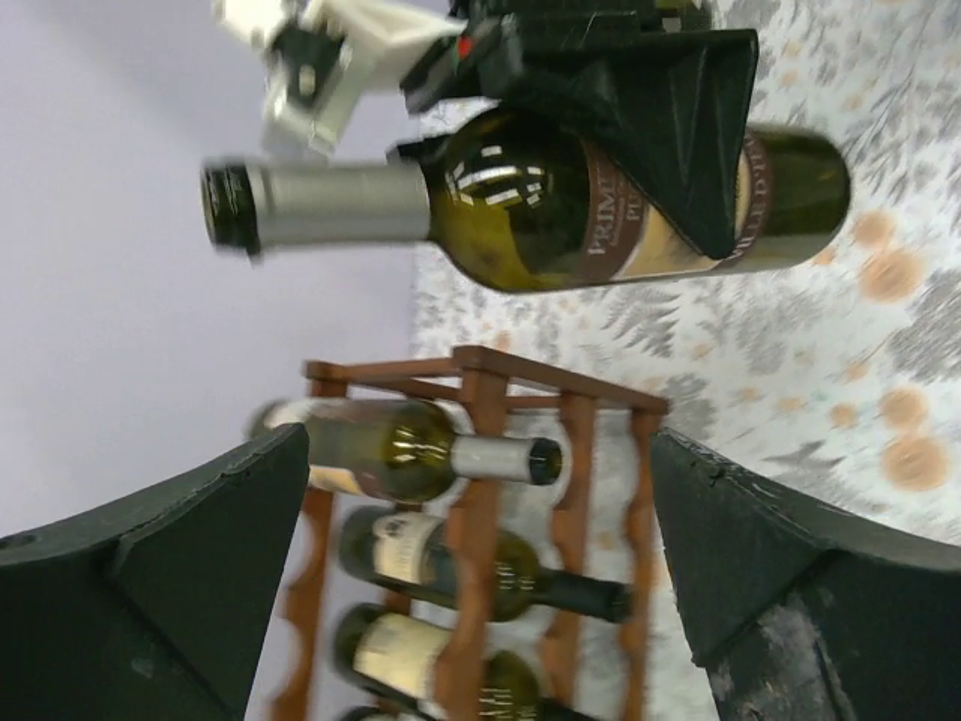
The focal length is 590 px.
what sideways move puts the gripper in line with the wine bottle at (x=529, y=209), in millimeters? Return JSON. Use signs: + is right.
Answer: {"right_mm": 18}
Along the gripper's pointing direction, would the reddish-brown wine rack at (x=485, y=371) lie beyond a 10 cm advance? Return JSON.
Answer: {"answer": true}
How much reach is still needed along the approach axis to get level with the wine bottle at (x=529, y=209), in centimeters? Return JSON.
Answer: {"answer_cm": 9.5}
